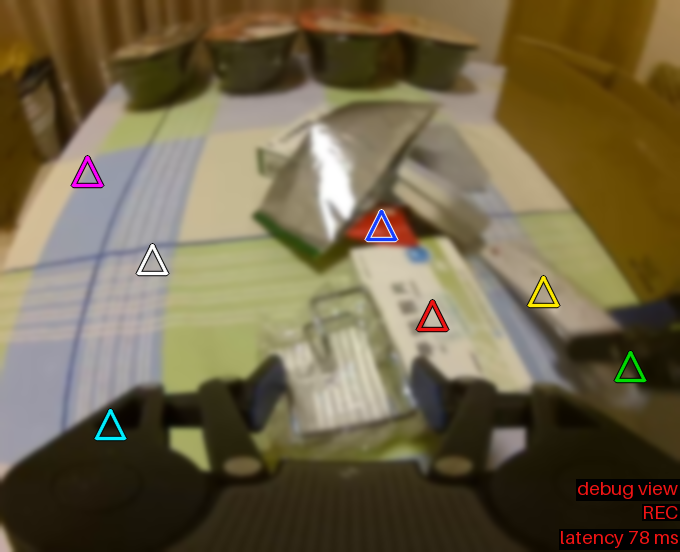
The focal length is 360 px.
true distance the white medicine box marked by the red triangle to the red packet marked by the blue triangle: 7.6 centimetres
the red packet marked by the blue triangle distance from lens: 24.1 centimetres
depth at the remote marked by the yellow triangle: 20.9 centimetres
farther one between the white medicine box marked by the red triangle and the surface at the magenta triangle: the surface at the magenta triangle
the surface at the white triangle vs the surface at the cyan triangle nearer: the surface at the cyan triangle
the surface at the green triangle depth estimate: 12.6 centimetres
